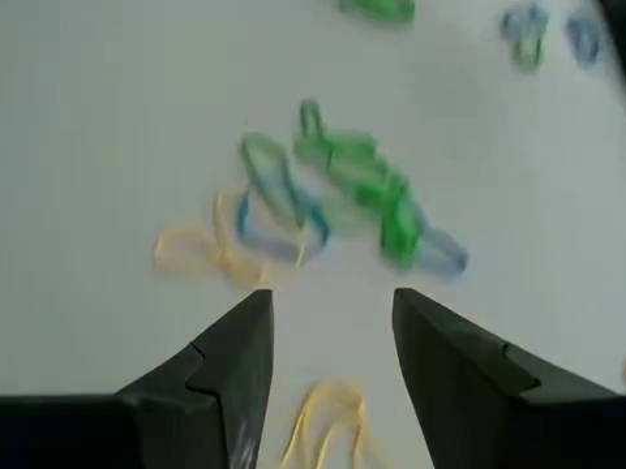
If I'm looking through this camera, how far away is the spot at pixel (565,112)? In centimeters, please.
45.3 centimeters
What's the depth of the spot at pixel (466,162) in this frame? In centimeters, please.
37.8 centimeters
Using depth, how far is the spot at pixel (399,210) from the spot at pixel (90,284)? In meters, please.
0.216 meters
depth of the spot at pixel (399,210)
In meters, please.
0.325 meters
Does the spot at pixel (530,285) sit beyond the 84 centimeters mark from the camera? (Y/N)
N
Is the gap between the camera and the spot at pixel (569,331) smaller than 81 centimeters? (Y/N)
Y
